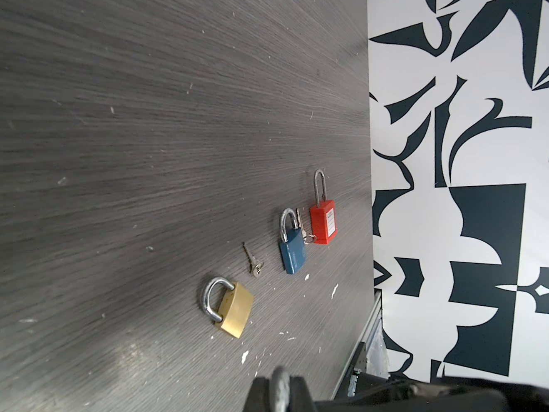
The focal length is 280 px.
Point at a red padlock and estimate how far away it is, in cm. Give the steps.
Pixel: (322, 212)
Edge pixels: (318, 169), (326, 244)
Size in pixels = √((326 - 318)² + (244 - 169)²) = 75 px
Real size ≈ 9.6 cm
Depth = focal length × real size / size in pixels = 280 × 9.6 / 75 = 35.8 cm
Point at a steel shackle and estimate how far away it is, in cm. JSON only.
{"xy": [217, 280], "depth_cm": 21.0}
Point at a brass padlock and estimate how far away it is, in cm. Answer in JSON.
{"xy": [231, 318], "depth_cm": 21.4}
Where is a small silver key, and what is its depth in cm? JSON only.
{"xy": [256, 264], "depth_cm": 25.5}
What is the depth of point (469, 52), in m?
0.56
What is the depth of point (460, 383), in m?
0.13
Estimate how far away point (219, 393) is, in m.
0.22
